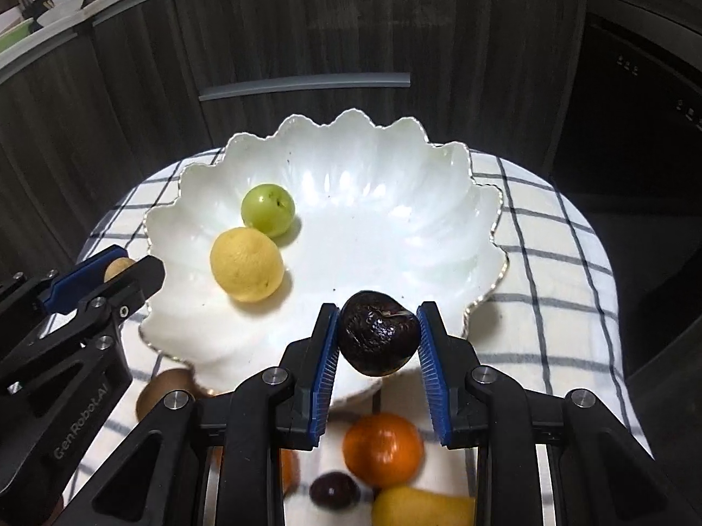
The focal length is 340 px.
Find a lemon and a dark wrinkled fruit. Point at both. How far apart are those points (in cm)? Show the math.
Lemon: pixel (246, 264), depth: about 21.9 cm
Dark wrinkled fruit: pixel (378, 340), depth: about 10.2 cm
Difference in the image plane: about 9.1 cm
Depth difference = 21.9 - 10.2 = 11.7 cm
Distance = sqrt(difference in the image plane^2 + depth difference^2) = sqrt(9.1^2 + 11.7^2) = 14.8 cm
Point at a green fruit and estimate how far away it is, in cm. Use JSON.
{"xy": [268, 209], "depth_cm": 27.0}
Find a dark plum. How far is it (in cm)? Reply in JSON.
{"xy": [335, 492], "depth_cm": 13.9}
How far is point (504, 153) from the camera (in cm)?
86.2
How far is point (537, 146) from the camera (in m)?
0.829
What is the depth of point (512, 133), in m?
0.816
